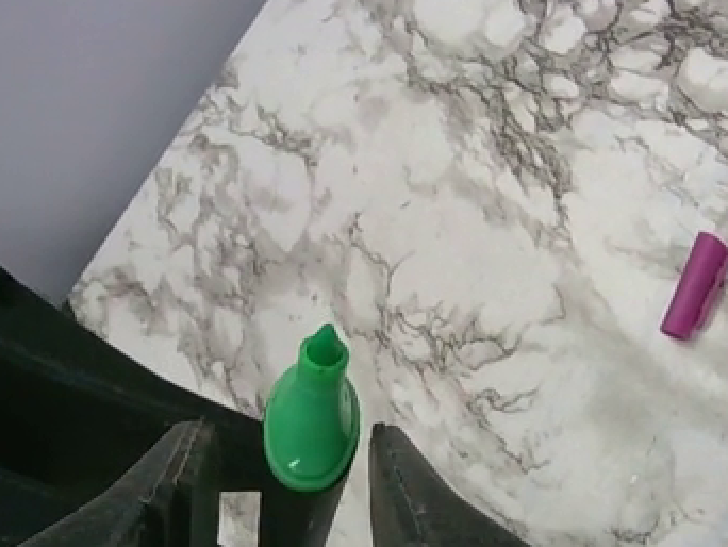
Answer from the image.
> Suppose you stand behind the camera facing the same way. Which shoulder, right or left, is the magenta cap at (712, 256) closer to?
right
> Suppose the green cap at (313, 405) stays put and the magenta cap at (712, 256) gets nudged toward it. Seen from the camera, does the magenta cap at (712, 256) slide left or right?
left
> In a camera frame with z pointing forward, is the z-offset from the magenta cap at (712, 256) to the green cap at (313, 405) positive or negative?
negative
